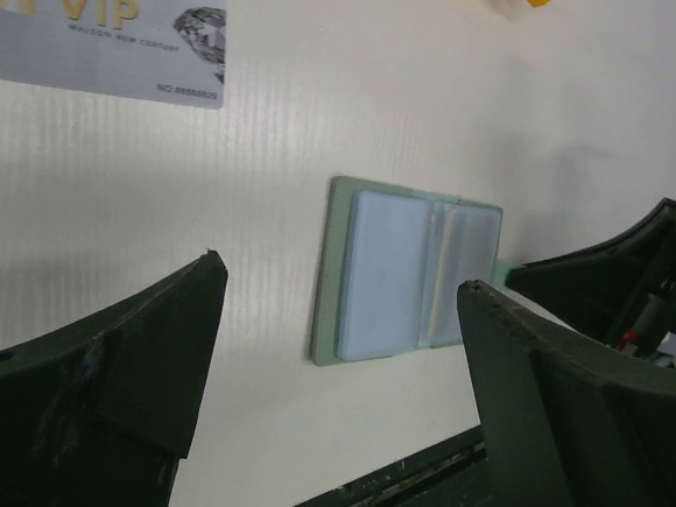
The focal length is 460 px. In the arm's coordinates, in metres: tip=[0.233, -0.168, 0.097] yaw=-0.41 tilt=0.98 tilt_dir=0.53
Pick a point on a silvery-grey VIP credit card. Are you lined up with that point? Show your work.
Silvery-grey VIP credit card: at (100, 20)
Spot straight below the gripper: (228, 255)
Offset right in the picture ≈ -0.047 m
Offset up in the picture ≈ 0.095 m
Picture right, in the arm's axes = (cos(yaw), sin(yaw)) = (cos(-0.41), sin(-0.41)) = (0.917, -0.399)
Picture up, in the arm's axes = (-sin(yaw), cos(yaw)) = (0.399, 0.917)
Move = offset right × picture right + offset up × picture up = -0.047 × (0.917, -0.399) + 0.095 × (0.399, 0.917) = (-0.005, 0.106) m
Goal = tip + move = (0.233, -0.168) + (-0.005, 0.106) = (0.228, -0.062) m
Length of the move = √((-0.005)² + 0.106²) = 0.106 m
Lined up (within 0.02 m)? 0.106 ≥ 0.02, so no
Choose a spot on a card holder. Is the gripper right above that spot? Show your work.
Card holder: at (414, 247)
Spot straight below the gripper: (228, 255)
Offset right in the picture ≈ 0.116 m
Offset up in the picture ≈ -0.008 m
Picture right, in the arm's axes = (cos(yaw), sin(yaw)) = (cos(-0.41), sin(-0.41)) = (0.917, -0.399)
Picture up, in the arm's axes = (-sin(yaw), cos(yaw)) = (0.399, 0.917)
Move = offset right × picture right + offset up × picture up = 0.116 × (0.917, -0.399) + (-0.008) × (0.399, 0.917) = (0.103, -0.054) m
Goal = tip + move = (0.233, -0.168) + (0.103, -0.054) = (0.336, -0.222) m
Length of the move = √(0.103² + (-0.054)²) = 0.116 m
Lined up (within 0.02 m)? 0.116 ≥ 0.02, so no
